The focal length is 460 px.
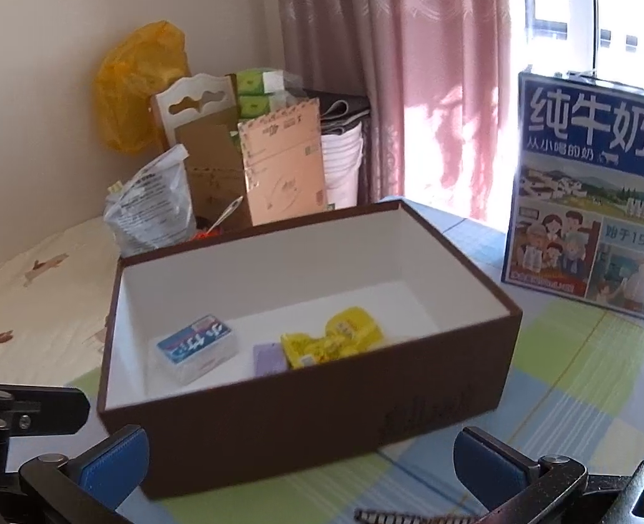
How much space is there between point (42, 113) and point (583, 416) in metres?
1.797

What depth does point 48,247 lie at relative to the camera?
1.506m

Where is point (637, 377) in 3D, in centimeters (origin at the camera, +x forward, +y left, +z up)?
(42.3, -35.4, -11.6)

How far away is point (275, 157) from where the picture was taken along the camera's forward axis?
53.74 inches

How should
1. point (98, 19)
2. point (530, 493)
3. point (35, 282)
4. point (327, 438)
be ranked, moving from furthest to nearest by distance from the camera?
point (98, 19) > point (35, 282) > point (327, 438) > point (530, 493)

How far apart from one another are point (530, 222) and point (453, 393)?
268mm

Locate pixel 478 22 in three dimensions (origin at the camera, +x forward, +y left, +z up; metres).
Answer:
(1.337, -0.513, 0.800)

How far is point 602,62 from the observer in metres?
1.297

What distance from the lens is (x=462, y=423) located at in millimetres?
407

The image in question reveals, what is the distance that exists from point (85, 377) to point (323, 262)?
1.052 ft

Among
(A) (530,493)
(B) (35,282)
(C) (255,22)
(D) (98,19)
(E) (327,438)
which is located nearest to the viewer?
(A) (530,493)

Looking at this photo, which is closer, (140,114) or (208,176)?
(208,176)

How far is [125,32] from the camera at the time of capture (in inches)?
61.39

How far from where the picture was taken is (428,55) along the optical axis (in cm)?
153.0

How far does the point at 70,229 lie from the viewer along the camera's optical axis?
5.335 feet

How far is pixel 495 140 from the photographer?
152.5 centimetres

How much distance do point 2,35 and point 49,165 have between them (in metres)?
0.549

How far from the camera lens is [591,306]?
1.769 feet

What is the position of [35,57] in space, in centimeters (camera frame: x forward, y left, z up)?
(134.7, 101.4, 77.6)

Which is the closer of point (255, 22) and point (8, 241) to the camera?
point (8, 241)

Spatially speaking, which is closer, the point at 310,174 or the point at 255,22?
the point at 310,174

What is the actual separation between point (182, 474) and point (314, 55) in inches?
75.44

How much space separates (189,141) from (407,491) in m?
1.213
